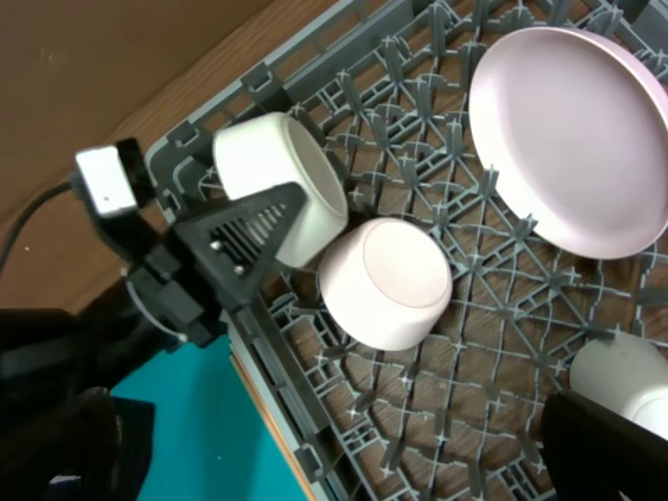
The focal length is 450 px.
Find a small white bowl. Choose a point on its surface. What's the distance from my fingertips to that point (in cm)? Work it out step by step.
Where the fingertips would meet: at (329, 414), depth: about 9.5 cm
Small white bowl: at (384, 273), depth: about 37.0 cm
Forward = object depth - fingertip depth = 37.0 - 9.5 = 27.5 cm
Right of the fingertips: about 4.5 cm
Down from the fingertips: about -1.4 cm
Distance = sqrt(forward^2 + right^2 + down^2) = sqrt(27.5^2 + 4.5^2 + (-1.4)^2) = 27.9 cm
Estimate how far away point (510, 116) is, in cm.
37.5
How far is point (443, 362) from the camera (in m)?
0.444
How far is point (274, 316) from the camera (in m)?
0.489
